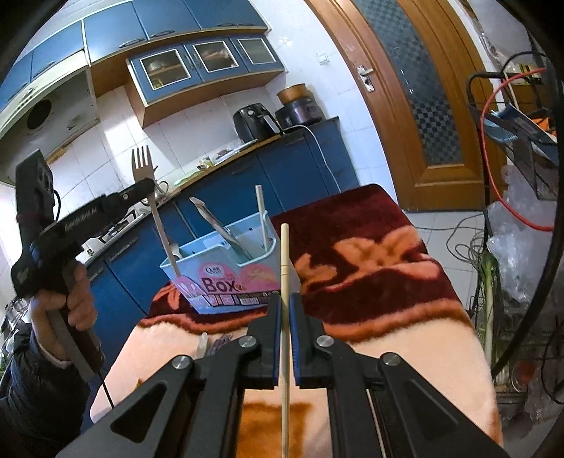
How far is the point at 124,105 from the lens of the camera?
0.900 meters

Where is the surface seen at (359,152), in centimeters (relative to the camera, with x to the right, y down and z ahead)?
(56.1, -68.0, 141.7)

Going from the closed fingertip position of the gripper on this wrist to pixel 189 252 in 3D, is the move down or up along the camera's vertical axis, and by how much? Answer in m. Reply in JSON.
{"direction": "up", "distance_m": 0.023}

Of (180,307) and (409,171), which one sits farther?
(409,171)

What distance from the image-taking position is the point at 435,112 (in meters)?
0.816

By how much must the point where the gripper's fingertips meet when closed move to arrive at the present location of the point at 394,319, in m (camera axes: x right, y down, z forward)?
(0.106, 0.036, 0.050)

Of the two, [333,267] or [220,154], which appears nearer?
[333,267]

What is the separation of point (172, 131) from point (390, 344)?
1.529 m

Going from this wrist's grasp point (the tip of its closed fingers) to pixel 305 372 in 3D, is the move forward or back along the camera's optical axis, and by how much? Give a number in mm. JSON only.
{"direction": "back", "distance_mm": 65}

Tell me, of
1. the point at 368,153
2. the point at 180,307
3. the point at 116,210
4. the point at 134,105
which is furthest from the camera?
the point at 368,153

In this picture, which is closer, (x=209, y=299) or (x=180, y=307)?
(x=209, y=299)

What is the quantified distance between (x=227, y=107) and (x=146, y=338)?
1.586m

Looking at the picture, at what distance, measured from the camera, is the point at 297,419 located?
136mm

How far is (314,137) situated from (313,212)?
0.850 m

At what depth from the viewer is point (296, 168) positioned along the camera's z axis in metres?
1.169

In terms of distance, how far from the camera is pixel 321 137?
1.275 m

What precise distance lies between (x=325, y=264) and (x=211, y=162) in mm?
1247

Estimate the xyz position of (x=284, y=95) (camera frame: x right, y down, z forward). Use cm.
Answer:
(1.1, -103.4, 124.4)

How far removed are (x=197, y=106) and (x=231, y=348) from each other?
1.639m

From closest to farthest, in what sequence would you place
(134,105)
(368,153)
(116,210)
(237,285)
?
(116,210)
(237,285)
(134,105)
(368,153)

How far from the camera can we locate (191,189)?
82.8cm

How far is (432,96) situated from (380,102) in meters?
0.334

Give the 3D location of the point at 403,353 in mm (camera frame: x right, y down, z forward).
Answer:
(103, 93, 146)

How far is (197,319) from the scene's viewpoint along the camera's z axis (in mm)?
327

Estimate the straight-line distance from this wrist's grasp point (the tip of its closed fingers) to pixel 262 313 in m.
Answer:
0.161

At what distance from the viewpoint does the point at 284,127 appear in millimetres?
1369

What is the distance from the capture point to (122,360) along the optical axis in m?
0.300
